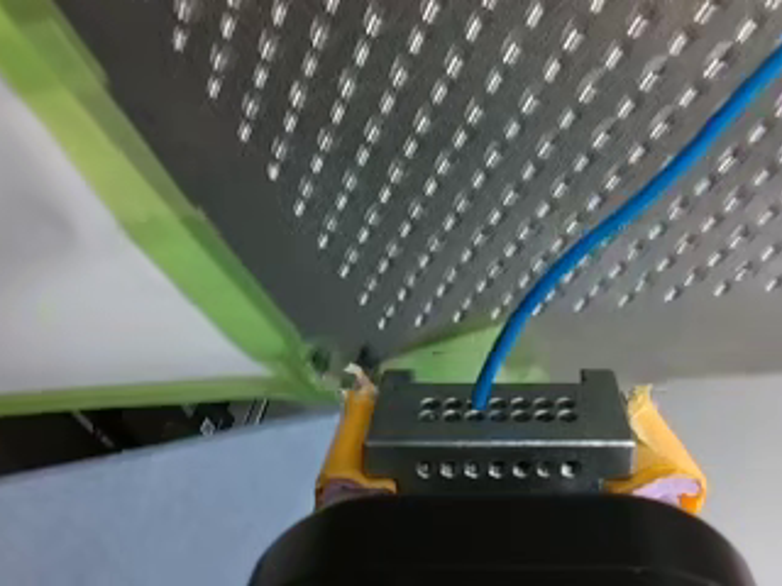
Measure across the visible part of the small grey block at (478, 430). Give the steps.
Real size ≈ 4.2 cm
Edges: (367, 430), (631, 430)
Size in the image = 631 - 367 = 264 px
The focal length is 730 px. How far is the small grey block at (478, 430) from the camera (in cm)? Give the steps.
Depth = focal length · real size / size in the image = 730 · 4.2 / 264 = 11.6 cm
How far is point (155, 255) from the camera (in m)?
0.348
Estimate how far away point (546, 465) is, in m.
0.116
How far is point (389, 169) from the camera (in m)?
0.286
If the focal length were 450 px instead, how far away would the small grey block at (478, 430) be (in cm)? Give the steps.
Depth = focal length · real size / size in the image = 450 · 4.2 / 264 = 7.2 cm
